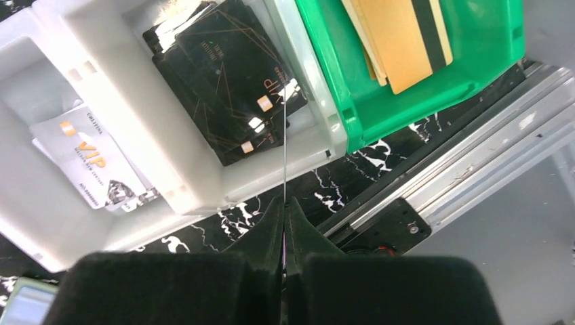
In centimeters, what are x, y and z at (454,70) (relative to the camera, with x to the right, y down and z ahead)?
(13.4, -7.6, 23.4)

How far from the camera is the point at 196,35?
0.670 feet

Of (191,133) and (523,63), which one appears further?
(523,63)

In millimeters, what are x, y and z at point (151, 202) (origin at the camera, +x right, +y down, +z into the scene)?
(-127, 34, 273)

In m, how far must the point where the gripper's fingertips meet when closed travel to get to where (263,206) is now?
0.163

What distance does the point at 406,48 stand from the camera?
226 millimetres

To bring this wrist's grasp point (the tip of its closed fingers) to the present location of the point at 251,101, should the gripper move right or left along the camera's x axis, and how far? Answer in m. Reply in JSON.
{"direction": "left", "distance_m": 0.026}

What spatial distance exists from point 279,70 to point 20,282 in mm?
357

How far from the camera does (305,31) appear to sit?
0.531 ft

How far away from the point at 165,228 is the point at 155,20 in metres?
0.166

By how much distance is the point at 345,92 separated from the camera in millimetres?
179

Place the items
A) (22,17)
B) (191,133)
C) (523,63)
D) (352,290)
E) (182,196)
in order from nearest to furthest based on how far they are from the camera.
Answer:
(352,290) → (22,17) → (182,196) → (191,133) → (523,63)

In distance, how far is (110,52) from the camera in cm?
17.1

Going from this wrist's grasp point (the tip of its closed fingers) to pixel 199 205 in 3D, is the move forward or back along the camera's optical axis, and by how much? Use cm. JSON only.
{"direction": "forward", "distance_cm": 5.7}

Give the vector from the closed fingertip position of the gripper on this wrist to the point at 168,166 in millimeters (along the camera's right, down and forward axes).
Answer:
(-75, -19, 39)

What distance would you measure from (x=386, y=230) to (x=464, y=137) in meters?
0.133

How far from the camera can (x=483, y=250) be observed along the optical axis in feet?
1.262

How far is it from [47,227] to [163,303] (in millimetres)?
253

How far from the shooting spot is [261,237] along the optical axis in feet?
0.302

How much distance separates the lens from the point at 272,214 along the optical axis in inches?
4.56

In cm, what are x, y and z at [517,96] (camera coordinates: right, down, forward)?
(22.6, -6.8, 28.7)

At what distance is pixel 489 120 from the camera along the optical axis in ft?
0.964

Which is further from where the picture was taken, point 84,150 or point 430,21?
point 84,150

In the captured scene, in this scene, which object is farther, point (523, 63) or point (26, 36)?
point (523, 63)

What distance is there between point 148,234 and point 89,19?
0.170m

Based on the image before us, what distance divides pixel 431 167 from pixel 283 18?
0.233 meters

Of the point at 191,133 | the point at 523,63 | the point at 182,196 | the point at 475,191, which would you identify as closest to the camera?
the point at 182,196
